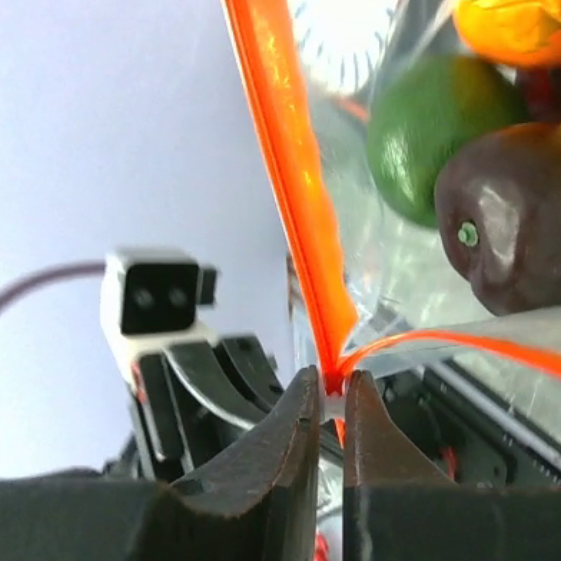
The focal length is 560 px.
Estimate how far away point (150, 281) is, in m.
0.281
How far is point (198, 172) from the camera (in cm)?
60.0
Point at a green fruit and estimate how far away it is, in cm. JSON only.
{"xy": [448, 100], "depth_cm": 21.7}
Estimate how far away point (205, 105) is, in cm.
57.2
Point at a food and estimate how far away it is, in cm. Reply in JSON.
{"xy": [543, 208], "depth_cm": 17.8}
